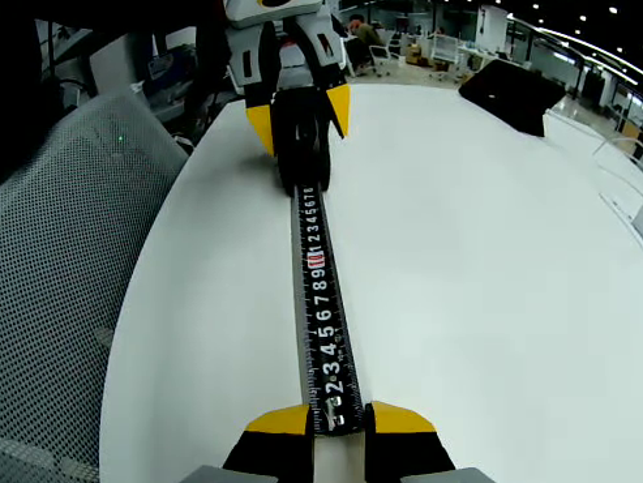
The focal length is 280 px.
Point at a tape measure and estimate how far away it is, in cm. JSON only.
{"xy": [335, 404], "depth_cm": 11.3}
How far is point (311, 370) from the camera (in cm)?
12.5
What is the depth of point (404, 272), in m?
0.179
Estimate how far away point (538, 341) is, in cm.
14.1
